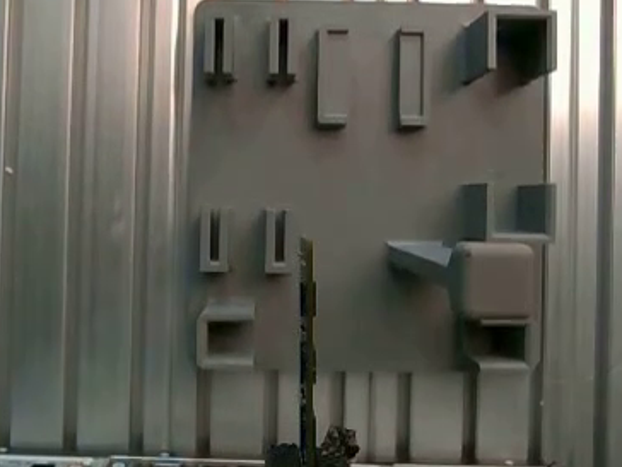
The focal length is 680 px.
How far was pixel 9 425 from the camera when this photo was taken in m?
0.39

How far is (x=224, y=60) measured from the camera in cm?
36.7

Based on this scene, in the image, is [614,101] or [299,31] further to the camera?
[614,101]

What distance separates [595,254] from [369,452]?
0.18 metres

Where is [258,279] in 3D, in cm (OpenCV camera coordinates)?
(-3.1, 2.6, 39.6)

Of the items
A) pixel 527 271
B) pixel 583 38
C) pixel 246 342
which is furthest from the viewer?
pixel 583 38

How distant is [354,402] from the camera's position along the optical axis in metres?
0.41

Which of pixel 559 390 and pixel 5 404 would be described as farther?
pixel 559 390

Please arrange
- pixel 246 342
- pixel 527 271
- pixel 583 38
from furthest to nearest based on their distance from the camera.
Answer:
pixel 583 38
pixel 246 342
pixel 527 271

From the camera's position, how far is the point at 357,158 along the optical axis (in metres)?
0.40

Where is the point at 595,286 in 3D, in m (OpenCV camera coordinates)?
(0.169, 0.031, 0.418)

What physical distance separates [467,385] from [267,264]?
14.4 centimetres

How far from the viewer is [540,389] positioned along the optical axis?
41.9 cm

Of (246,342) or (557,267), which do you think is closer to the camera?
(246,342)

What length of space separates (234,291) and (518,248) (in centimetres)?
18.0

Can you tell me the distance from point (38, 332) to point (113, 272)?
5.7 centimetres

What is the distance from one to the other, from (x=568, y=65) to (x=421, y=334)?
18.3cm

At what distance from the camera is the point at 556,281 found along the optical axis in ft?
1.36

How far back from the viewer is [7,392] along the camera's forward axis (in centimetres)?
39.2

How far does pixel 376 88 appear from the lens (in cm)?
39.6

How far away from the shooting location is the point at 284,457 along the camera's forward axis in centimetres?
16.0

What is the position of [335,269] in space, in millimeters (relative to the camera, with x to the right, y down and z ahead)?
(14, 20, 400)

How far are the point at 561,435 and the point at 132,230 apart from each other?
283 mm
